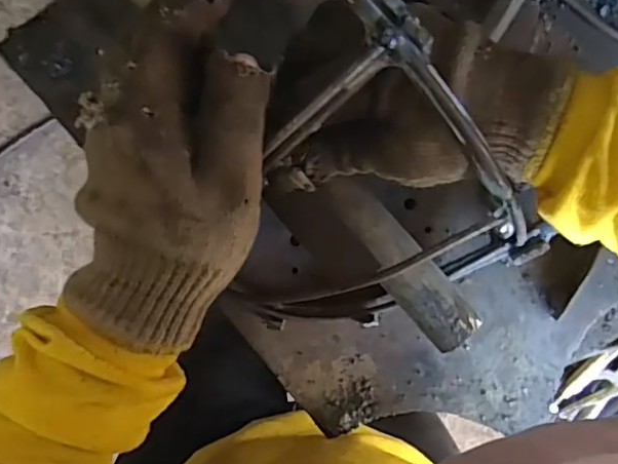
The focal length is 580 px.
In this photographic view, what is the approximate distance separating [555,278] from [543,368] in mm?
60

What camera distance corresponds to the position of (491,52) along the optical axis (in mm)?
276

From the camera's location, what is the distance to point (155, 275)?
10.11 inches

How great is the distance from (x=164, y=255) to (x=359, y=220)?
0.122m

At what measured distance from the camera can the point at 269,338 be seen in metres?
0.397

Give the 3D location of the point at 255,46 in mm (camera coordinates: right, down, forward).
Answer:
(-35, -123, 387)

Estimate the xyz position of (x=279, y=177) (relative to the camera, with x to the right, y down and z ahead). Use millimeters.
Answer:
(-14, -27, 286)

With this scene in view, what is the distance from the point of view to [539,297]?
14.82 inches

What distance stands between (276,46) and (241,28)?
0.025m

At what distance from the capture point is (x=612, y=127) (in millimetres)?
256

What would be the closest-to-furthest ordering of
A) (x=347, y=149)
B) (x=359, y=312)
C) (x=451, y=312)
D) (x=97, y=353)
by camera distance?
(x=97, y=353) < (x=347, y=149) < (x=451, y=312) < (x=359, y=312)

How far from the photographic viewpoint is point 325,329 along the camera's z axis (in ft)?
1.280

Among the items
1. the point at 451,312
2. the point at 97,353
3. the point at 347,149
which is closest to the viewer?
the point at 97,353

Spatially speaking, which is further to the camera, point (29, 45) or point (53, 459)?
point (29, 45)

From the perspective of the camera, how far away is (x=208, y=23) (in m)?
0.267

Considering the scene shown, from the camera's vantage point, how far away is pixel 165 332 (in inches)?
10.40

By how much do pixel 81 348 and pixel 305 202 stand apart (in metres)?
0.119

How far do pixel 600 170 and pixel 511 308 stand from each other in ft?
0.471

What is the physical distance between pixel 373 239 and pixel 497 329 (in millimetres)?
120

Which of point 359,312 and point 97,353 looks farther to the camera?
point 359,312

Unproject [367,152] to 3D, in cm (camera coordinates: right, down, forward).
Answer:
(3.1, -4.1, 30.0)

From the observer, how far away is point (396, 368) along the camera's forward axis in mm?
389

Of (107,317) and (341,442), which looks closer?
(107,317)
